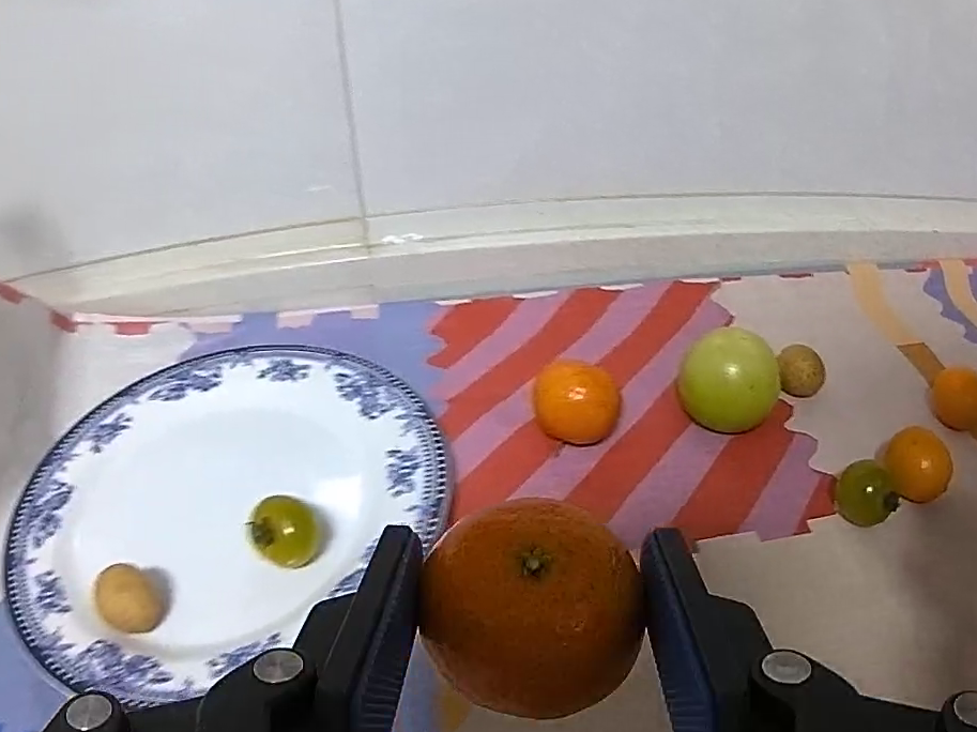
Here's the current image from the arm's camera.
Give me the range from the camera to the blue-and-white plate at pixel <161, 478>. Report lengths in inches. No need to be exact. 11
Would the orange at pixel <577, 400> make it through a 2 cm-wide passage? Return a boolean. false
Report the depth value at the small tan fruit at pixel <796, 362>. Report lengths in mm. 318
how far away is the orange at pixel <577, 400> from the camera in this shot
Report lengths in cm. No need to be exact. 28
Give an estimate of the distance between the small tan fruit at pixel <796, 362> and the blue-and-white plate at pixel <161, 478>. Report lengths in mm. 323
